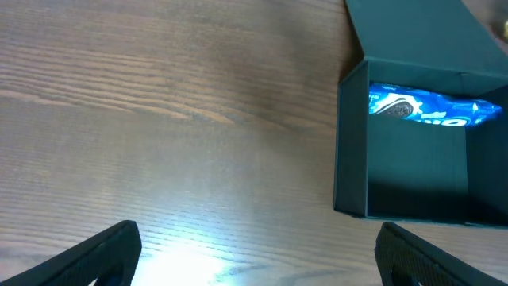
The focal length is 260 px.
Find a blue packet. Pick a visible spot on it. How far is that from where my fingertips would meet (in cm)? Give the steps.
Where the fingertips would meet: pixel (253, 234), depth ~ 9.5 cm
Blue packet: pixel (421, 106), depth ~ 32.7 cm
Ahead = object depth - fingertip depth = 32.7 - 9.5 = 23.2 cm
Right of the fingertips ~ 21.2 cm
Down from the fingertips ~ -8.1 cm
Total distance = sqrt(ahead**2 + right**2 + down**2) = sqrt(23.2**2 + 21.2**2 + (-8.1)**2) = 32.5 cm
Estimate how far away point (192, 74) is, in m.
0.36
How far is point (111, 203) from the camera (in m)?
0.33
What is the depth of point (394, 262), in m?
0.08
